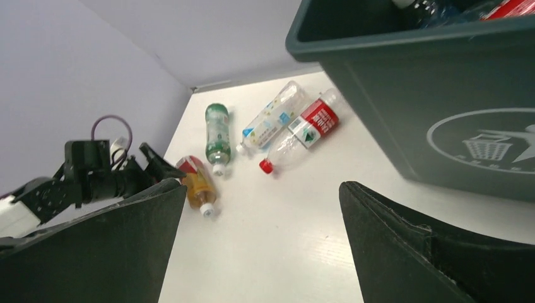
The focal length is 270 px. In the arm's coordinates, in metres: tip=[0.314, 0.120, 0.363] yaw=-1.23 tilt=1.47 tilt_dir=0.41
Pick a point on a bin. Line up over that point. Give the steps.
Bin: pixel (435, 85)
Spot straight below the gripper: (393, 273)
Gap right in the image ≈ 0.105 m
Gap up in the image ≈ 0.083 m
Image right, in the arm's axes = (cos(yaw), sin(yaw)) = (cos(-1.23), sin(-1.23)) = (0.334, -0.942)
Image up, in the arm's axes = (-sin(yaw), cos(yaw)) = (0.942, 0.334)
Move = gap right × image right + gap up × image up = 0.105 × (0.334, -0.942) + 0.083 × (0.942, 0.334) = (0.113, -0.071) m
New position = tip + move = (0.314, 0.120) + (0.113, -0.071) = (0.427, 0.049) m
Distance to move = √(0.113² + (-0.071)²) = 0.133 m
Lined up to begin with (within 0.02 m)? 0.133 ≥ 0.02, so no
